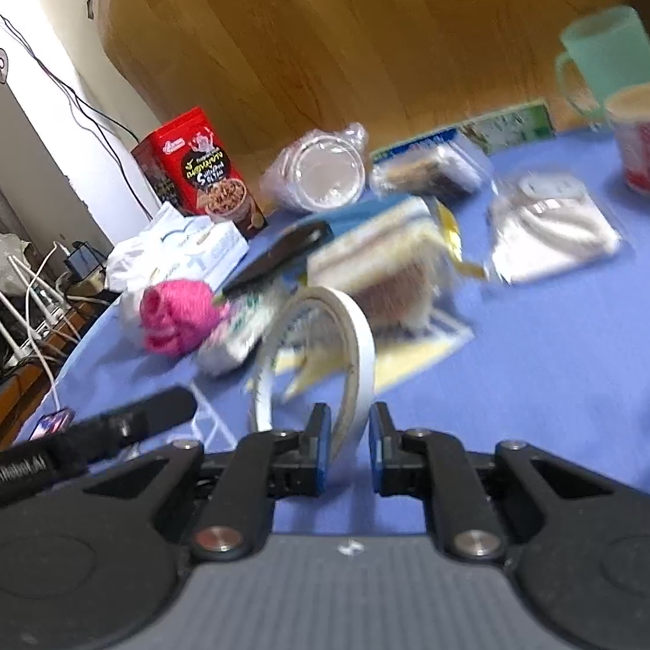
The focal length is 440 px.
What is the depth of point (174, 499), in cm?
7.0
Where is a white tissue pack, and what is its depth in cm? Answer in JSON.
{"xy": [184, 251], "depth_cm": 43.6}
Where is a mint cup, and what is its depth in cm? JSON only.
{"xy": [612, 52], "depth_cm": 26.3}
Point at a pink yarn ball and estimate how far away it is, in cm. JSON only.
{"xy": [178, 315], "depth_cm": 33.6}
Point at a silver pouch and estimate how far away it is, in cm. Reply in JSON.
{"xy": [553, 233], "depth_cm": 22.0}
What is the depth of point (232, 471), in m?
0.08
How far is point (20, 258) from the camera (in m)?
0.75
